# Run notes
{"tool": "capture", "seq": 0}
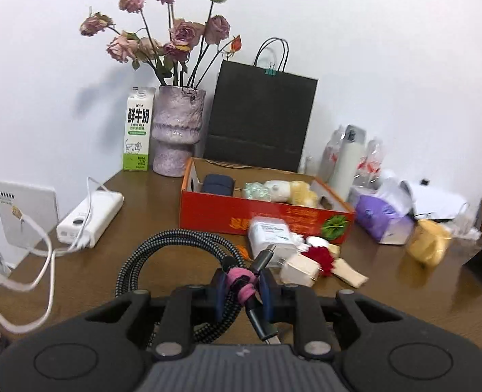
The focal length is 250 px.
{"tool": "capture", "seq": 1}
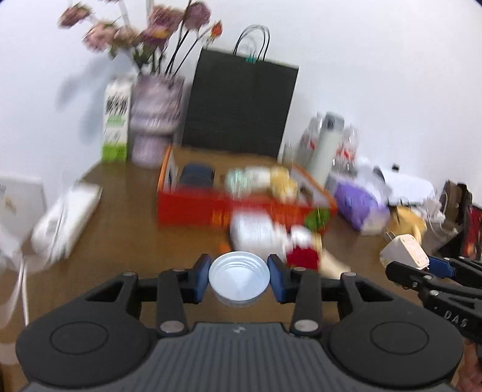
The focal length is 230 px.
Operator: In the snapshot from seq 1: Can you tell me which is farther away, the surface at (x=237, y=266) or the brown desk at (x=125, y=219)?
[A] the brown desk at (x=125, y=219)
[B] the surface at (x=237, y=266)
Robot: A
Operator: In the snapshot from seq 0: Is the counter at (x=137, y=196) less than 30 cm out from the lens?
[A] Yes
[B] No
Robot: B
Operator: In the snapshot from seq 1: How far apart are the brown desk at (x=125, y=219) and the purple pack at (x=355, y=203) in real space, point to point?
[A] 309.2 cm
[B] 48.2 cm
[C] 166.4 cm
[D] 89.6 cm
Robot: B
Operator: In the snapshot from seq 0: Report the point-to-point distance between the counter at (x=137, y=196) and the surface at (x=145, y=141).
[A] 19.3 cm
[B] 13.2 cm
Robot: A
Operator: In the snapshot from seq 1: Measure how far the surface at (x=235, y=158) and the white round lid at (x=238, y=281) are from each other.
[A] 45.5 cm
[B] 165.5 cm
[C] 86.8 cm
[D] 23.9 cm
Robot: A
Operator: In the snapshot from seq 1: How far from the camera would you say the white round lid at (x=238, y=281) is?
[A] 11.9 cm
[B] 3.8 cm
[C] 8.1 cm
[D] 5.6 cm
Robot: A
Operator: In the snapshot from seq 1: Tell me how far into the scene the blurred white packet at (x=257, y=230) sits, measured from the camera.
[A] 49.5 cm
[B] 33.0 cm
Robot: B
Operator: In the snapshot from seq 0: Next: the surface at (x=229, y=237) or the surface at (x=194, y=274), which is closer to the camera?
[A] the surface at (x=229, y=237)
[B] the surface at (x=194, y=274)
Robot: B
